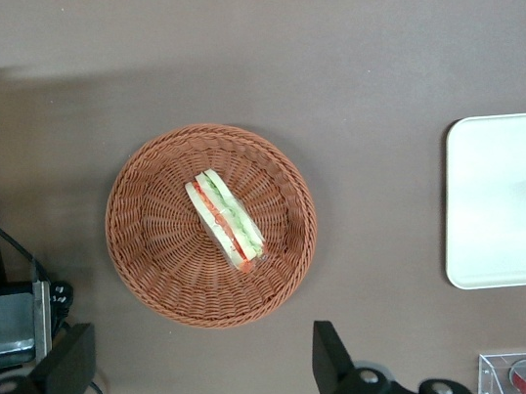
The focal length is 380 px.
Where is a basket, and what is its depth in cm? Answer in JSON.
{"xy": [153, 260], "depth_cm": 57.8}
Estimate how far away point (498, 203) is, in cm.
57.3
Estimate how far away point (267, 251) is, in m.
0.573
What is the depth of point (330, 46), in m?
0.539
